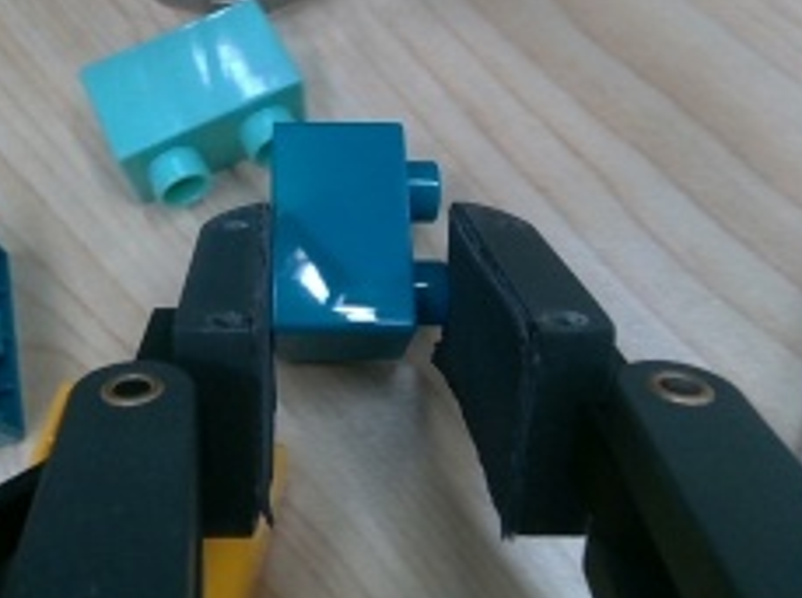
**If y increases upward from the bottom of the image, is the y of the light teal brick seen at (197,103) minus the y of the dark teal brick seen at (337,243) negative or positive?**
positive

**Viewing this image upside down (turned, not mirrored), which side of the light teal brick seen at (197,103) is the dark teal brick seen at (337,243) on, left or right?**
left

